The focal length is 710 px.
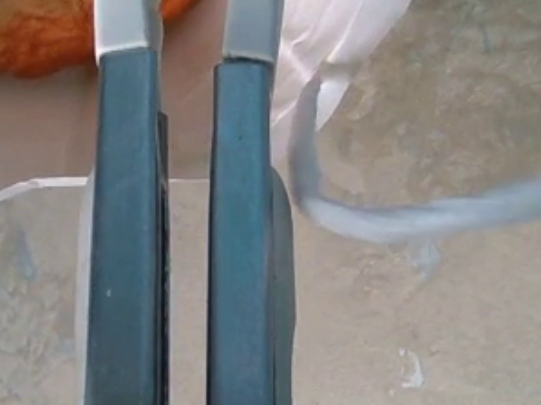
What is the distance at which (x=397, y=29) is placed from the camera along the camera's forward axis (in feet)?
0.931

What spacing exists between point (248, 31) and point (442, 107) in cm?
19.2

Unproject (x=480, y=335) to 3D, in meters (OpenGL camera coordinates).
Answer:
(0.072, -0.046, -0.254)

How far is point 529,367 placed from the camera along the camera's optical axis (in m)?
0.244

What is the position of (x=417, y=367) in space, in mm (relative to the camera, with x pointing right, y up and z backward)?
(53, -60, -263)

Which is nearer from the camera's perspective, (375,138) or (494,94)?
(494,94)

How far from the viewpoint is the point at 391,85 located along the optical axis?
0.282 meters

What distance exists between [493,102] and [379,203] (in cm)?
5.3

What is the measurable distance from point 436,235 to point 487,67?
61 millimetres

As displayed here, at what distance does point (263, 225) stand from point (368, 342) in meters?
0.202

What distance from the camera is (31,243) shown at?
0.380 metres

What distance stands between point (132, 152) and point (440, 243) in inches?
7.83

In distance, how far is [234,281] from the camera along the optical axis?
3.15 inches

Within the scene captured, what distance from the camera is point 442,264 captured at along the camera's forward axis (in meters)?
0.264

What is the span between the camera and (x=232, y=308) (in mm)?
79

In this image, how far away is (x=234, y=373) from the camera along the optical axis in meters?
0.076

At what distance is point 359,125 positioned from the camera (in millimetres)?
287

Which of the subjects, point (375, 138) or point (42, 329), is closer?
point (375, 138)

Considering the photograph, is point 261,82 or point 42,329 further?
point 42,329

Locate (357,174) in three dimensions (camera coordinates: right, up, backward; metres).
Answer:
(0.033, 0.011, -0.285)

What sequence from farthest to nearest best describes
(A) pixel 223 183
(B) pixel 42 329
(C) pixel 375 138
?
(B) pixel 42 329 → (C) pixel 375 138 → (A) pixel 223 183

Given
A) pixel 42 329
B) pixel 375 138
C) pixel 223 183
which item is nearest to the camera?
pixel 223 183
